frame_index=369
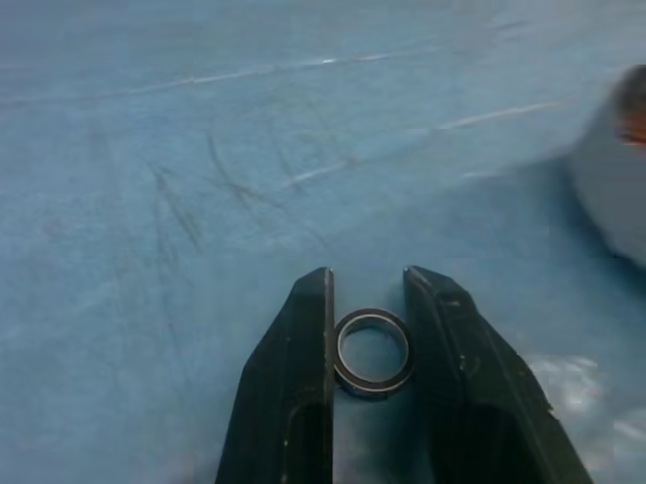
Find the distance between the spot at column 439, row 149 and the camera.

152 millimetres

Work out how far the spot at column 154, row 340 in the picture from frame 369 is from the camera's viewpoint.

101 millimetres

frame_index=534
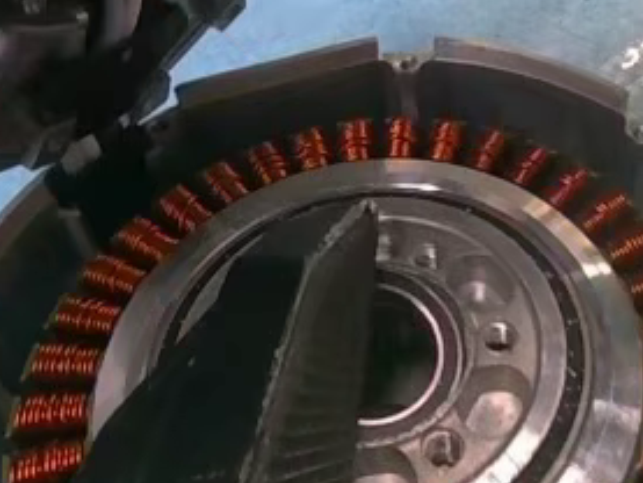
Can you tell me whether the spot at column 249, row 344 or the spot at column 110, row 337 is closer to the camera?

the spot at column 249, row 344

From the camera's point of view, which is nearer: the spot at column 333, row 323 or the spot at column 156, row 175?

the spot at column 333, row 323

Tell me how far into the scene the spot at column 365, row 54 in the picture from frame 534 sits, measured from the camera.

124 millimetres

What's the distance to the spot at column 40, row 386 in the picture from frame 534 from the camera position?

111 millimetres

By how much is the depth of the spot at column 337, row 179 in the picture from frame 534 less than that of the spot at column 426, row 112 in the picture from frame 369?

46 millimetres

